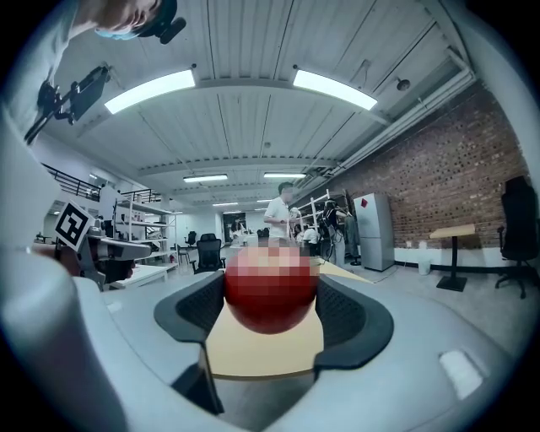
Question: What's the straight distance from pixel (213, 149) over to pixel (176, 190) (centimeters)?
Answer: 287.6 cm

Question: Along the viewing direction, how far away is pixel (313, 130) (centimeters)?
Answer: 212.9 cm

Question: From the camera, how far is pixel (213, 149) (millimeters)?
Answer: 2384 mm

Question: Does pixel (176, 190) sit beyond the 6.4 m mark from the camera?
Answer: No

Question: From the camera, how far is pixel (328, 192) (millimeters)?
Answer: 3248 mm

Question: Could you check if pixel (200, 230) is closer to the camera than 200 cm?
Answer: No

